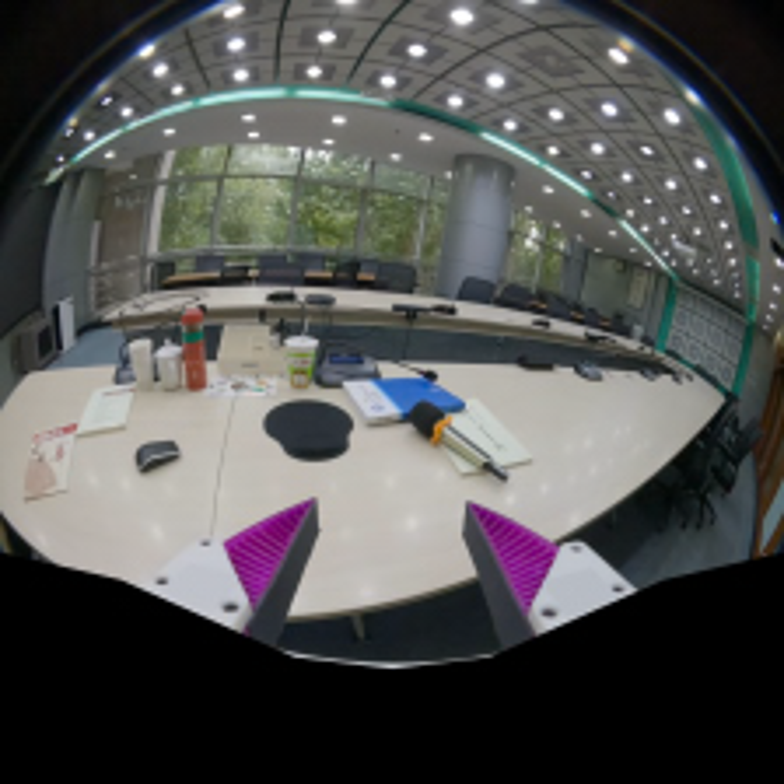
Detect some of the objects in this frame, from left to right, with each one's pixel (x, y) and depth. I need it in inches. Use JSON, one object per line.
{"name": "black computer mouse", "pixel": [155, 453], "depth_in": 17.7}
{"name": "black office chair", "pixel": [162, 271], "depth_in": 138.6}
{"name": "red bottle", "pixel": [194, 358], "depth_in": 27.5}
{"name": "black office chair", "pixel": [204, 264], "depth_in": 143.4}
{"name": "black office chair", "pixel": [274, 271], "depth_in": 105.8}
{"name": "green paper cup", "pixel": [302, 351], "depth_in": 30.5}
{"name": "black office chair", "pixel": [309, 260], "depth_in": 180.0}
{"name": "black office chair", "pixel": [344, 274], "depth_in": 122.4}
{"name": "black office chair", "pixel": [397, 278], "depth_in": 135.5}
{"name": "black microphone", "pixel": [435, 425], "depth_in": 26.6}
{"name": "white notebook", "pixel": [474, 421], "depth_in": 31.4}
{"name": "gray column", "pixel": [477, 222], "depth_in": 150.0}
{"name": "black office chair", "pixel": [481, 292], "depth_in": 147.5}
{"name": "black office chair", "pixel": [512, 295], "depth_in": 176.3}
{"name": "black computer mouse", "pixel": [586, 369], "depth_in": 56.6}

